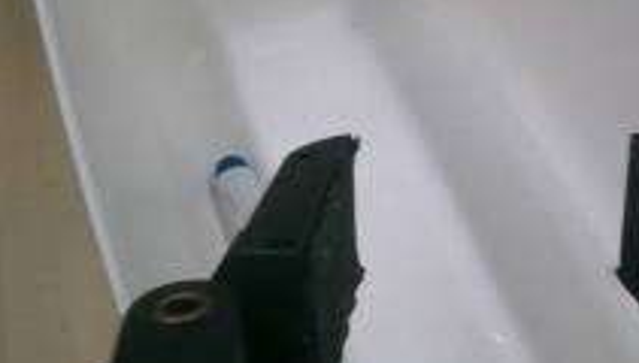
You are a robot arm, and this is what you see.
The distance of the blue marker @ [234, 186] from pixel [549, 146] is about 5.5 in.
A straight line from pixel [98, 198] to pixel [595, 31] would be 7.9 in long.
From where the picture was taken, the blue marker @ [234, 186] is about 11.0 in away.
